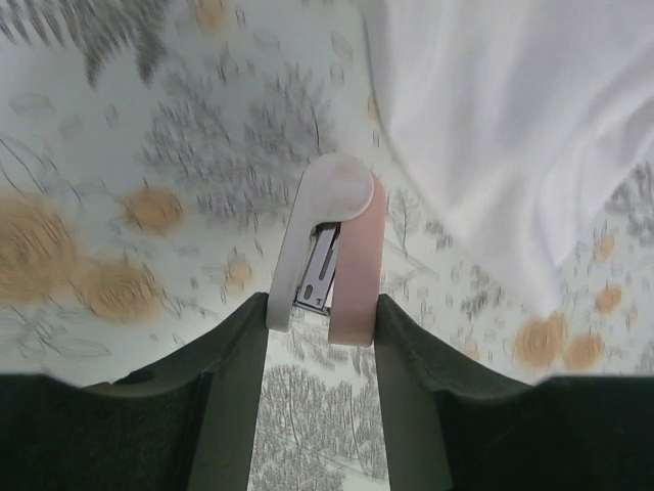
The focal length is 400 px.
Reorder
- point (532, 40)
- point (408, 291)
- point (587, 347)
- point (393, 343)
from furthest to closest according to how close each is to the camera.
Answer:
point (587, 347) → point (408, 291) → point (532, 40) → point (393, 343)

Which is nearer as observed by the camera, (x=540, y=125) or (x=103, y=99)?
(x=103, y=99)

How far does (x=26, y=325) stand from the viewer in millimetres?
163

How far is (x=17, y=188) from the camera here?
14.9cm

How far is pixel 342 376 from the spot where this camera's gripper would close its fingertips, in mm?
82

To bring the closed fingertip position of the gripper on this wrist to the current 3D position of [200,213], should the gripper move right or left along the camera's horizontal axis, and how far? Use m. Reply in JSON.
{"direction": "left", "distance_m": 0.051}

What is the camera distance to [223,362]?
0.085 metres

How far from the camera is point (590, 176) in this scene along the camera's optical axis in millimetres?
209

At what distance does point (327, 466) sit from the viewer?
227mm

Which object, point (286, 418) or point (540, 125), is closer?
point (540, 125)

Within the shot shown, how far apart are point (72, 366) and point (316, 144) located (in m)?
0.145

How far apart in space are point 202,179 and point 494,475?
0.494ft

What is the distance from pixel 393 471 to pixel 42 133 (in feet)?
0.546

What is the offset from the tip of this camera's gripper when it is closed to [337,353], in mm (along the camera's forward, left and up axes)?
(59, -8, -35)

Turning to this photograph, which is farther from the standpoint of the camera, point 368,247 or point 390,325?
point 368,247

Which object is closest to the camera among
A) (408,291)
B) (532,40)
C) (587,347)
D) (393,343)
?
(393,343)

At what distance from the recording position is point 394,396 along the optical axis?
102mm

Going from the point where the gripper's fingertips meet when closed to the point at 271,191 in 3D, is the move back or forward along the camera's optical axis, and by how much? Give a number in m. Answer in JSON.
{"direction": "forward", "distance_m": 0.027}

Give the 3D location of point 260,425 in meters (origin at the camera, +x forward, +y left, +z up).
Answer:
(0.207, 0.036, -0.091)

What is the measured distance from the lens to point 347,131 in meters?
0.179

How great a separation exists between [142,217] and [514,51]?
173mm

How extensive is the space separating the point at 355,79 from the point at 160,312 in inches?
5.29

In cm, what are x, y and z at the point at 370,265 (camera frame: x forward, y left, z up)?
(13.5, -1.4, -0.5)

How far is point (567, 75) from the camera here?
6.88 inches

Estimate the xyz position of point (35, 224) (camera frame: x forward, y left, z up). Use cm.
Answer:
(15.4, 11.6, 1.0)

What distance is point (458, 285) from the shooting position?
219 millimetres

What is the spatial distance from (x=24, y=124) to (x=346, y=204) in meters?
0.123
